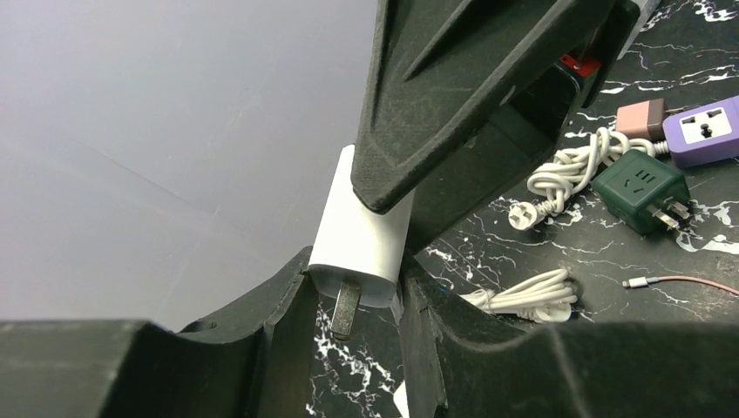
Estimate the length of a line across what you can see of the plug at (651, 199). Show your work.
Actual size ≈ 8.2 cm
Edges: (618, 159), (675, 227)
Size in pixels = √((675 − 618)² + (227 − 159)²) = 89 px
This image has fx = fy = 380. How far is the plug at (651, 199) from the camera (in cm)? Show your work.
Distance from the camera = focal length × actual size / size in pixels = 380 × 8.2 / 89 = 35.0 cm
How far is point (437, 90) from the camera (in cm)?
10.0
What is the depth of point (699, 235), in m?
0.358
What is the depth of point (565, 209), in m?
0.463
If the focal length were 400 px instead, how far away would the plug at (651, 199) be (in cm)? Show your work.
Distance from the camera = focal length × actual size / size in pixels = 400 × 8.2 / 89 = 36.9 cm
